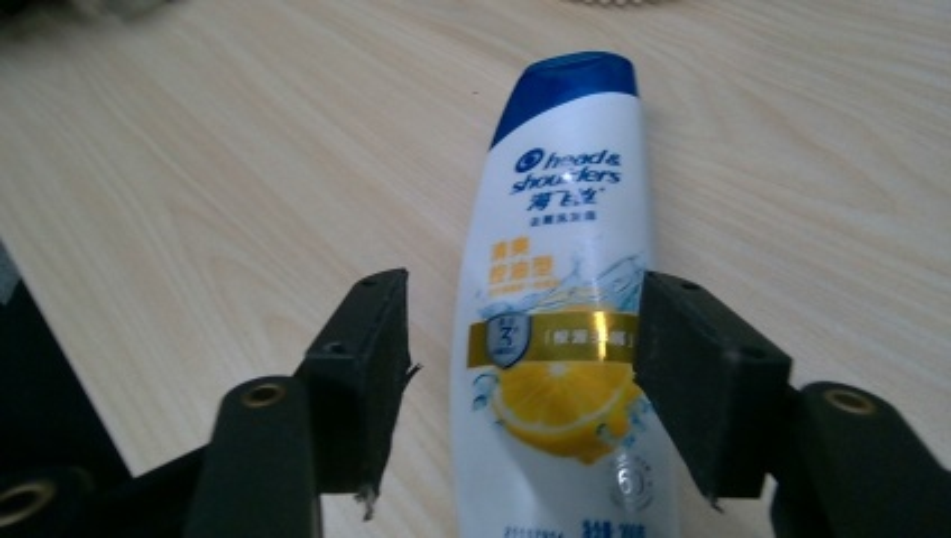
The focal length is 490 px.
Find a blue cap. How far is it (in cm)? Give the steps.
Position in the image: (566, 77)
Endpoints: (507, 106), (632, 62)
Apparent size = √((632 - 507)² + (106 - 62)²) = 133 px
Real size ≈ 4.5 cm
Depth = focal length × real size / apparent size = 490 × 4.5 / 133 = 16.6 cm
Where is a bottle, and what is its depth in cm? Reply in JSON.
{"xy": [564, 451], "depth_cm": 11.6}
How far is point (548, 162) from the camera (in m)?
0.150
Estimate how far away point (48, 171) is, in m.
0.253
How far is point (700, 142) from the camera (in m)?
0.183
